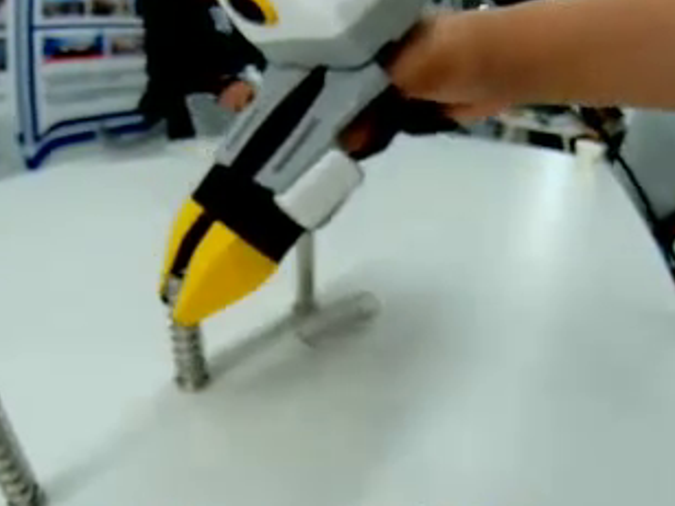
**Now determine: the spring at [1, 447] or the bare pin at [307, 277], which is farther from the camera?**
The bare pin

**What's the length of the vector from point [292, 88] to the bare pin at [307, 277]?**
4.7 inches

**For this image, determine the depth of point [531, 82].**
7.9 inches

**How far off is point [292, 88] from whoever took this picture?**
8.1 inches

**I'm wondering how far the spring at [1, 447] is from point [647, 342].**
14.1 inches

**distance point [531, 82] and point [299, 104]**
4.4 inches

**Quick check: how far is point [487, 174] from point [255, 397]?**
29.0 inches

